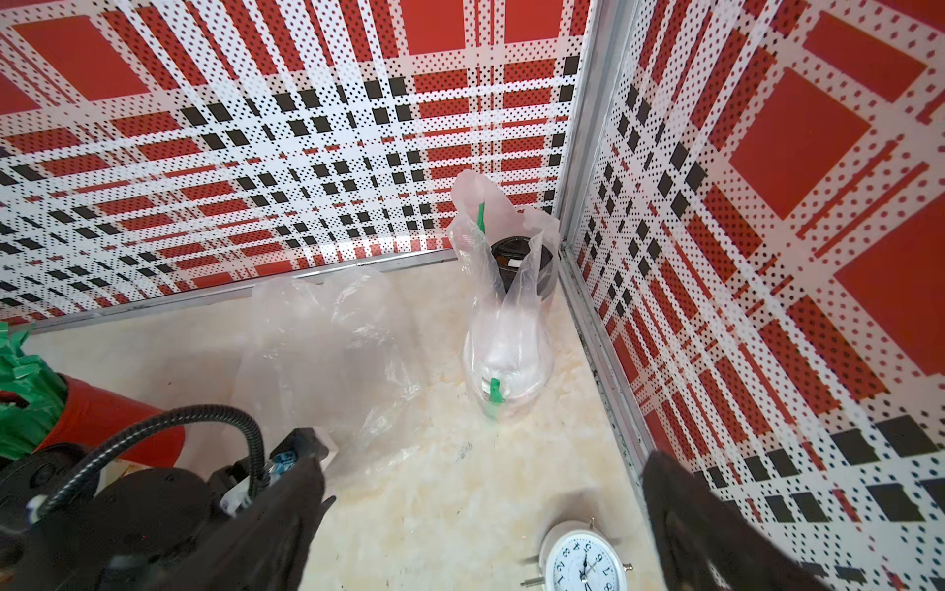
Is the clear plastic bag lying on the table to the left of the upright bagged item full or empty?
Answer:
It looks empty and lies flat on the table.
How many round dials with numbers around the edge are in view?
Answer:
There is one round dial with numbers.
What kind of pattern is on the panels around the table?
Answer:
The panels have a plaid pattern in red, white and black with dots.
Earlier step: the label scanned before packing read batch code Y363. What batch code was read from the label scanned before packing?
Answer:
The batch code was Y363.
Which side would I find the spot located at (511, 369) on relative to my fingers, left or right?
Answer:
right
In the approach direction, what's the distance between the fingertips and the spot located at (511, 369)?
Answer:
about 16.4cm
